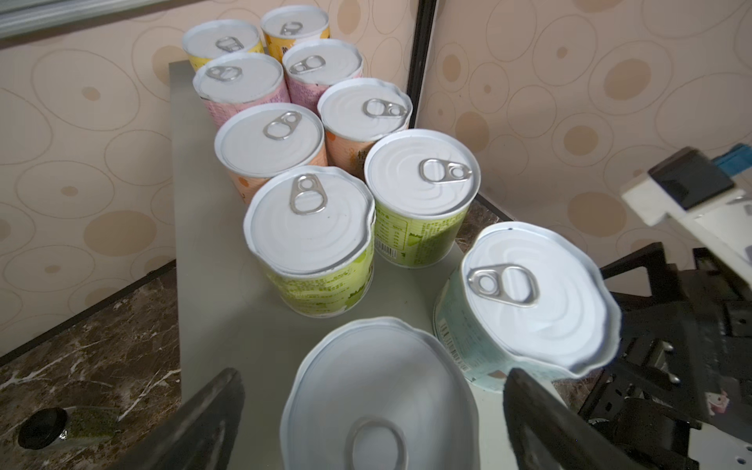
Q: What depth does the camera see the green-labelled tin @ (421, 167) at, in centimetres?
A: Approx. 17.4 centimeters
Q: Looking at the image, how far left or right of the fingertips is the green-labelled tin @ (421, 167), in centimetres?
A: 3.5 centimeters to the right
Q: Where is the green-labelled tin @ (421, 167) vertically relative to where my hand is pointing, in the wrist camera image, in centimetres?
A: 4.7 centimeters up
